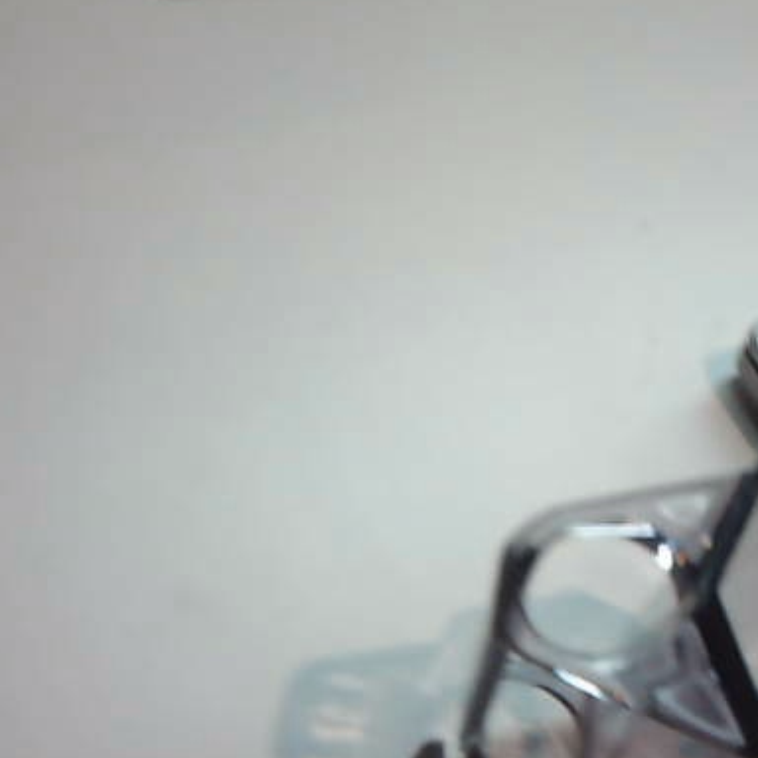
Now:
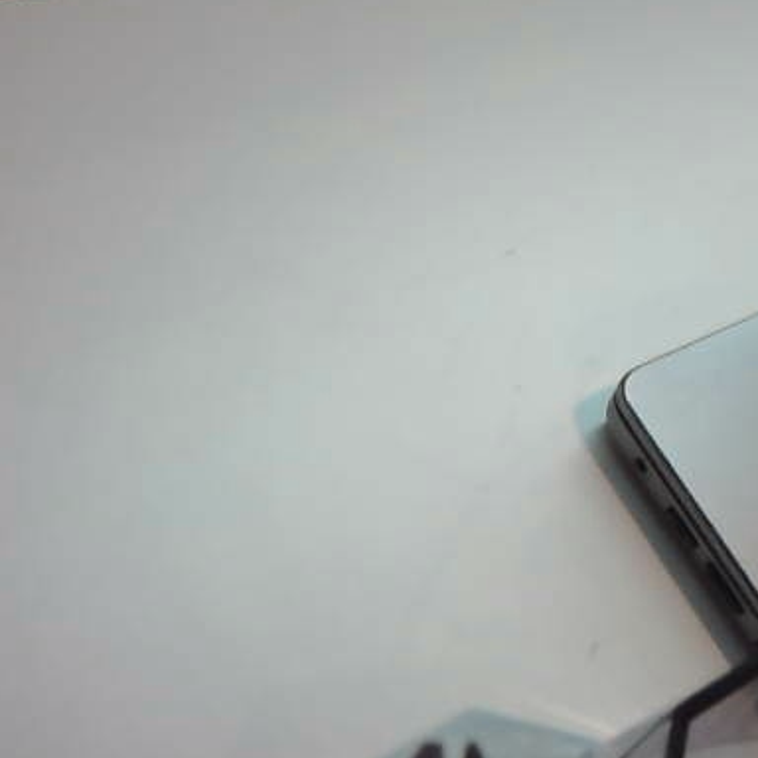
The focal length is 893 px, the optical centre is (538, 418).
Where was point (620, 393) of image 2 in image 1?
[751, 341]
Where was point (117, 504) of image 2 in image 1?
[309, 395]
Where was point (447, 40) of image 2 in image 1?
[591, 49]
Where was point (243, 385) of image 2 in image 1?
[415, 312]
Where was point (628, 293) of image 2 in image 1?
[752, 267]
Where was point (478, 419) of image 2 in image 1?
[616, 359]
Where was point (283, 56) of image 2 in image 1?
[451, 53]
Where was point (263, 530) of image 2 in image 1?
[430, 429]
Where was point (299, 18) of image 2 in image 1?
[464, 24]
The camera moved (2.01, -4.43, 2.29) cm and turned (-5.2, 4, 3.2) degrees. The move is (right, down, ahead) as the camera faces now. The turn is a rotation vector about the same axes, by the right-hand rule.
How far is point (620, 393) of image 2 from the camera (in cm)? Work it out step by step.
In image 1: (751, 341)
Lens distortion: small
Corrected for the turn = (751, 341) rotated by (5.2, -4, -3.2) degrees = (681, 250)
Parallax in y = 250 - 393 = -143 px
Pixels from centre = 250 - 418 = -168 px
Depth = (focal length * move down - pixels from centre * move ahead) / parallax = (893 * (-4.43) - (-168) * 2.29) / (-143) = (-3955.99 - (-384.72)) / (-143) = -3571.27 / (-143) = 25.0 cm
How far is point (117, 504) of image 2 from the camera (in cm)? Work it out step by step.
In image 1: (309, 395)
Lens distortion: small
Corrected for the turn = (309, 395) rotated by (5.2, -4, -3.2) degrees = (236, 327)
Parallax in y = 327 - 504 = -177 px
Pixels from centre = 327 - 418 = -91 px
Depth = (focal length * move down - pixels from centre * move ahead) / parallax = (893 * (-4.43) - (-91) * 2.29) / (-177) = (-3955.99 - (-208.39)) / (-177) = -3747.6 / (-177) = 21.2 cm
